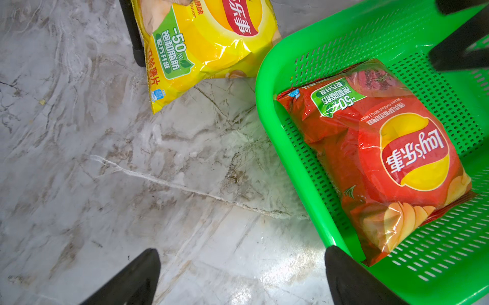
(1) If one arm comes in from the left edge of the photo and another from the right, which arm is farther from the orange-red chip bag at pixel (x=388, y=157), right or left?
Solution: Left
(2) To move the orange-red chip bag at pixel (x=388, y=157) closer to the middle of the picture, which way would it have to go, right or left?
Solution: Left
(3) Is the bright green perforated plastic basket at pixel (x=435, y=270)'s pixel x-coordinate less than half the image width?
Solution: No
